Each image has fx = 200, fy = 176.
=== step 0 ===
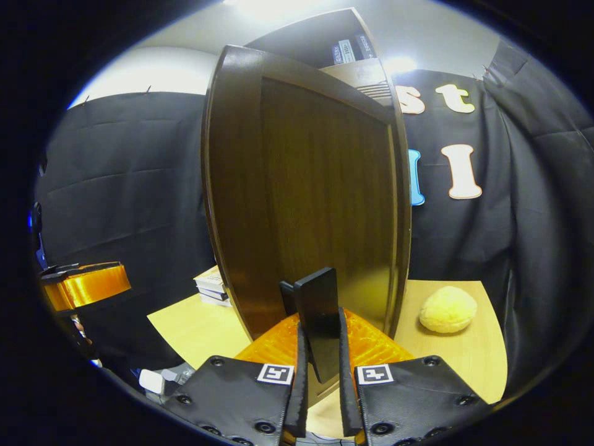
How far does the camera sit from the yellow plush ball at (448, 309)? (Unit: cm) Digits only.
36.7

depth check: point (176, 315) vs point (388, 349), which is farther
point (176, 315)

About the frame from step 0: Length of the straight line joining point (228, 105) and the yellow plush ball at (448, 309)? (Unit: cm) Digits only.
61.9

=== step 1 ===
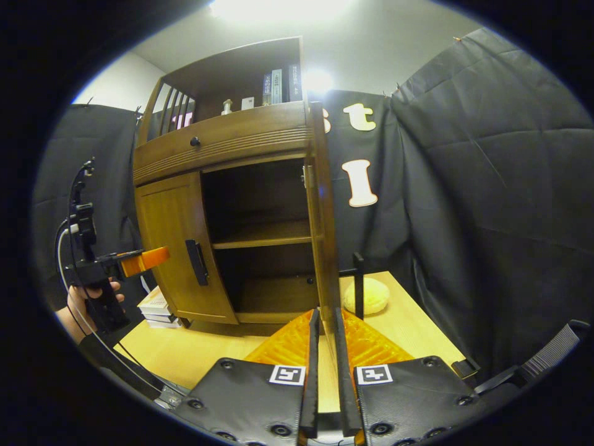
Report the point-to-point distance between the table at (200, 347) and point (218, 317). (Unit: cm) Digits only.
16.7

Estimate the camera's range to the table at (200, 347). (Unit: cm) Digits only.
50.5

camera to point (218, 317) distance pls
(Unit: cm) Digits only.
54.8

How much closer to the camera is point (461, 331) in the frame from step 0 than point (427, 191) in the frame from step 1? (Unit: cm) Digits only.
52.9

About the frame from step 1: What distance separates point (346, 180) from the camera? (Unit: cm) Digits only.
110.1

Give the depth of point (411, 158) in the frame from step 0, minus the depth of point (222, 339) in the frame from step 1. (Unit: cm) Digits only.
25.6

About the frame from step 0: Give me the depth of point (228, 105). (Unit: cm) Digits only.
10.4

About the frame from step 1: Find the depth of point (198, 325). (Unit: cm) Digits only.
64.3

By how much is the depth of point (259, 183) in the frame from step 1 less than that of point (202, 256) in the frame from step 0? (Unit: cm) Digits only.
48.3

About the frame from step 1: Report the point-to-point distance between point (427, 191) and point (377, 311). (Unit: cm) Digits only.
73.8

